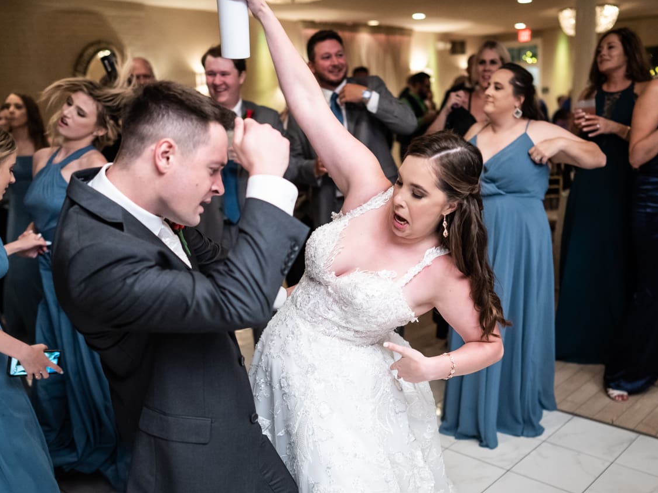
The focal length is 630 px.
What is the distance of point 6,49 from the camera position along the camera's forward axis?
675 centimetres

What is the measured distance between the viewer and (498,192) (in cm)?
298

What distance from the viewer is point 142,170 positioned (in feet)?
4.22

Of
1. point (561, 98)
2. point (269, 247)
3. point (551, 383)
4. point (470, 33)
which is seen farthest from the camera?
point (470, 33)

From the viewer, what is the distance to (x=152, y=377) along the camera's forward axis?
137 cm

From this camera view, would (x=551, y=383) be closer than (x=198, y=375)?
No

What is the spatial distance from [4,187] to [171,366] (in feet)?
3.75

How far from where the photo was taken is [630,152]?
3.33 m

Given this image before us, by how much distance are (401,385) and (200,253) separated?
754 millimetres

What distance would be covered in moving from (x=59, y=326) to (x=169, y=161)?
1.68 meters

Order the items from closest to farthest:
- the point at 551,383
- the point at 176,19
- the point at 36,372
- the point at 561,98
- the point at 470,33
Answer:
the point at 36,372
the point at 551,383
the point at 176,19
the point at 561,98
the point at 470,33

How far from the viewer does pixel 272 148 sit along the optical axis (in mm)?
1259

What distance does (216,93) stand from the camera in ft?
11.0

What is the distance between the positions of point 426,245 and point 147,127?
99cm

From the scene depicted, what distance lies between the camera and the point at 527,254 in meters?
3.02

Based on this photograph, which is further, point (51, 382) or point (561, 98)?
point (561, 98)

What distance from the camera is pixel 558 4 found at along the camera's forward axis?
34.2ft

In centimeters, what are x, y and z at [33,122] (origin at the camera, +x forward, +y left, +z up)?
(395, 190, 80)

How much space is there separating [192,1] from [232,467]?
26.3 ft

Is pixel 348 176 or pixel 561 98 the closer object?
pixel 348 176

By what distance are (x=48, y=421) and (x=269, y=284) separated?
6.72ft

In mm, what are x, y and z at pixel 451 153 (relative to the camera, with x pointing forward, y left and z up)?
(1858, -353, 271)

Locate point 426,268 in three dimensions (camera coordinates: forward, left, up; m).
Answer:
(1.93, -0.29, -0.07)
